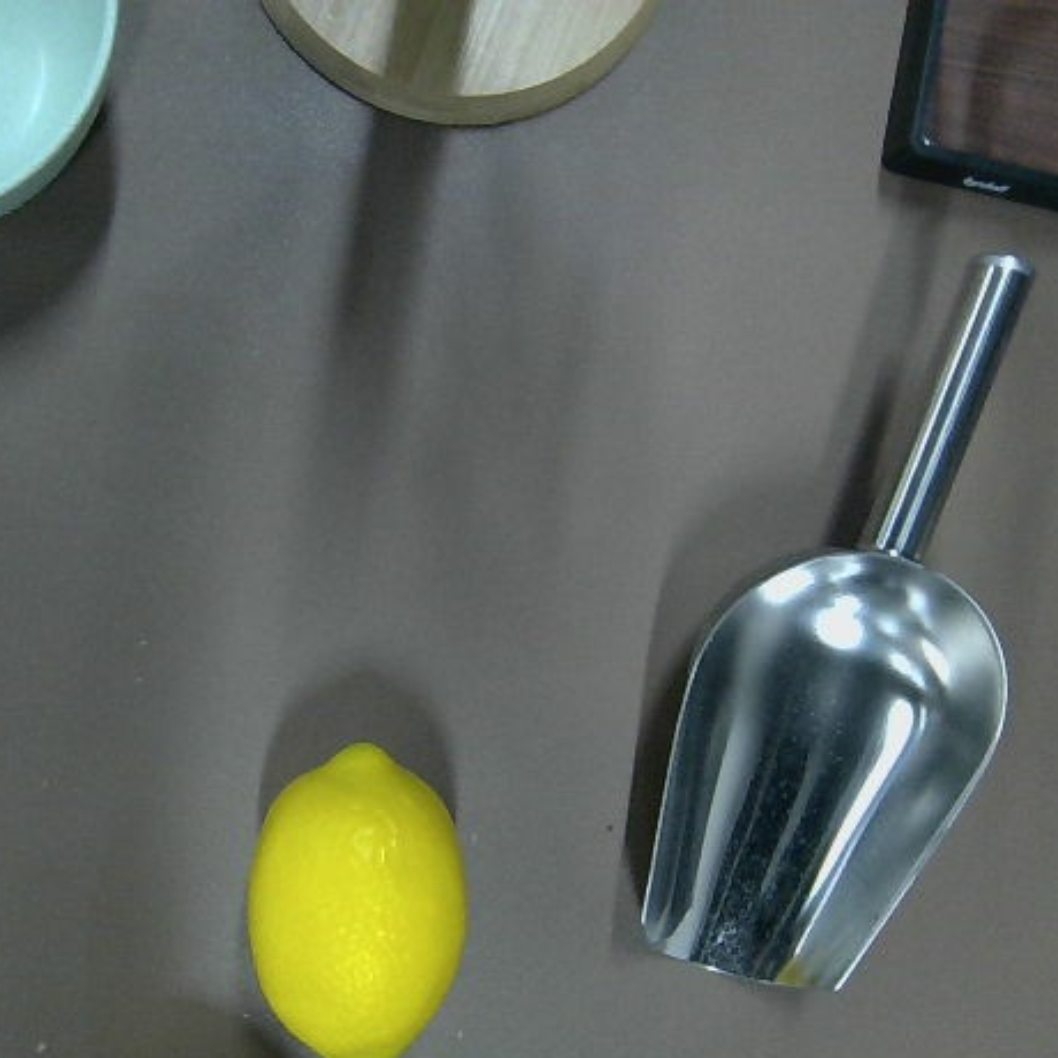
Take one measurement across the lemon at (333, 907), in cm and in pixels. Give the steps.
Actual size ≈ 6.2 cm
Edges: (249, 907), (465, 907)
Size in pixels = 465 - 249 = 216 px
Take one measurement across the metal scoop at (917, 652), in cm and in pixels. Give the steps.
Actual size ≈ 7.9 cm
Edges: (786, 570), (1004, 707)
Size in pixels = √((1004 - 786)² + (707 - 570)²) = 257 px
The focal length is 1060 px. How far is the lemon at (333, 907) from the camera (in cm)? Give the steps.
Depth = focal length × actual size / size in pixels = 1060 × 6.2 / 216 = 30.4 cm
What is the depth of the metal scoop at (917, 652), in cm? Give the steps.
Depth = focal length × actual size / size in pixels = 1060 × 7.9 / 257 = 32.6 cm
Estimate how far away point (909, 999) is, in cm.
36.3
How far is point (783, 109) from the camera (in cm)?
36.9
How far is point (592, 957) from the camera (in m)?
0.35
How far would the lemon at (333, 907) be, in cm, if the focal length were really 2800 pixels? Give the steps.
Depth = focal length × actual size / size in pixels = 2800 × 6.2 / 216 = 80.4 cm
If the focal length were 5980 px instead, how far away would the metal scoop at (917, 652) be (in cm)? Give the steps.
Depth = focal length × actual size / size in pixels = 5980 × 7.9 / 257 = 183.8 cm
